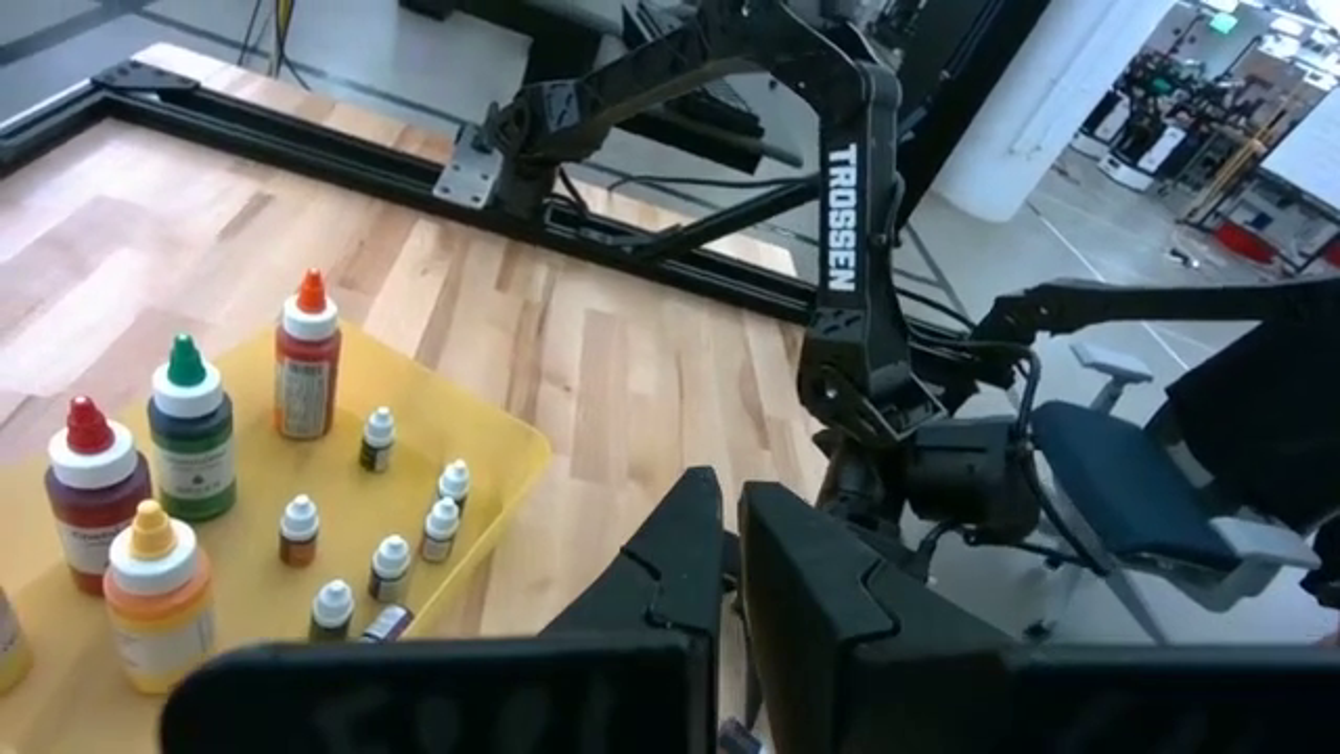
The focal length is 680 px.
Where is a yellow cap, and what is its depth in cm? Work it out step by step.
Location: (151, 530)
Endpoints: (152, 499), (152, 558)
Size in pixels = 558 - 499 = 59 px
Real size: about 2.3 cm
Depth = focal length * real size / size in pixels = 680 * 2.3 / 59 = 26.5 cm
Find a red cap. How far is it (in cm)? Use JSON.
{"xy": [91, 438], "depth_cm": 27.5}
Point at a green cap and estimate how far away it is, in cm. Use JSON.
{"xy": [183, 363], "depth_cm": 31.2}
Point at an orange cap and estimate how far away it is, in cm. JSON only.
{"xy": [315, 285], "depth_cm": 37.8}
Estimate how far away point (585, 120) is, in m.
0.60
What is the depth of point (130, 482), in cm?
29.6
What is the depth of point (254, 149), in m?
0.63
